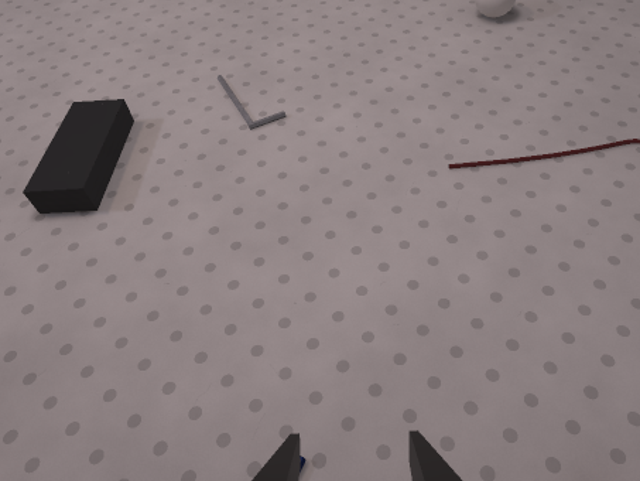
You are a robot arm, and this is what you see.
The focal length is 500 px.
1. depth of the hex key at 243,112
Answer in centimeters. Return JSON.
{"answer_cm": 38.5}
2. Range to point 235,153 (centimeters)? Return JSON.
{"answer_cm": 36.1}
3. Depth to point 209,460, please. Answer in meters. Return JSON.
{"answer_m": 0.228}
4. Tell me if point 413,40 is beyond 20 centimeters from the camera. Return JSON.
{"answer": true}
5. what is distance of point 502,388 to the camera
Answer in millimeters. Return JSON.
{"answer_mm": 232}
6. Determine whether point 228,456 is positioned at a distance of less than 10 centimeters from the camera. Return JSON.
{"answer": false}
